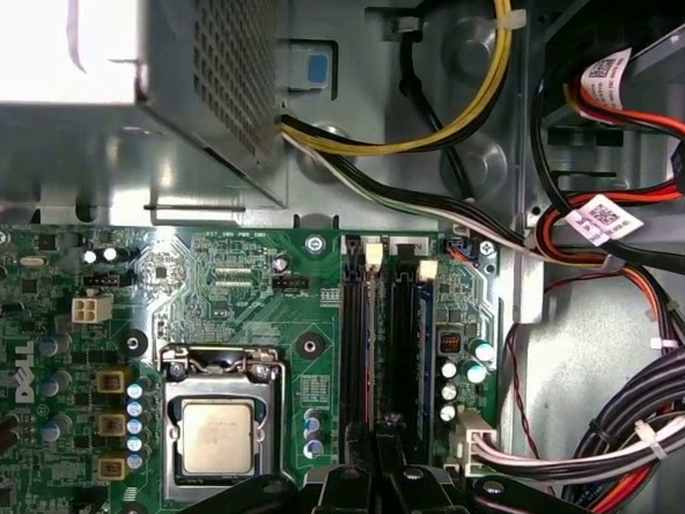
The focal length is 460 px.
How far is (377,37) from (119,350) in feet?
0.578

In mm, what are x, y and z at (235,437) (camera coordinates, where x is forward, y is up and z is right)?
(189, -75, -44)

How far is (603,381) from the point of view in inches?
8.43

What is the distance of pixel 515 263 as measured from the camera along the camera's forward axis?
203 millimetres

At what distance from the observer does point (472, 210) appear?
0.620 ft

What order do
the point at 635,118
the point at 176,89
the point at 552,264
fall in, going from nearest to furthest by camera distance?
the point at 176,89 < the point at 635,118 < the point at 552,264

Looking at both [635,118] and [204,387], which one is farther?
[204,387]

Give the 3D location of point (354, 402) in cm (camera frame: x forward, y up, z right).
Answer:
(18.1, -5.8, 0.5)

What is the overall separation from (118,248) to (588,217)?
173mm

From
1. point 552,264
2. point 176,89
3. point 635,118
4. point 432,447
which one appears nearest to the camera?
point 176,89

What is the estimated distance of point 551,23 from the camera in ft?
0.648

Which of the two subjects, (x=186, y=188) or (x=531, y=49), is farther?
(x=531, y=49)

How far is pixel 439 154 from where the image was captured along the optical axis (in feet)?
0.671

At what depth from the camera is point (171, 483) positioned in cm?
19.0

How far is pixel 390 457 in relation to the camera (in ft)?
0.382

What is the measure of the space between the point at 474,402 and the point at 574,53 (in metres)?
0.135

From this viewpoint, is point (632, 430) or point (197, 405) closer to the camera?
point (632, 430)

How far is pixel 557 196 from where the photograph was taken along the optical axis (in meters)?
0.136

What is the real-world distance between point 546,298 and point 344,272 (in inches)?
3.87

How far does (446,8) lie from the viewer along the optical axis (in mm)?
203

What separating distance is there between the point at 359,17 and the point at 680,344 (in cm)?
18.1

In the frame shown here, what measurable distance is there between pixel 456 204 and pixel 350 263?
5.1cm

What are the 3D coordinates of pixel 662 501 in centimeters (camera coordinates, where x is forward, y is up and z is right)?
(21.6, -11.8, 15.4)
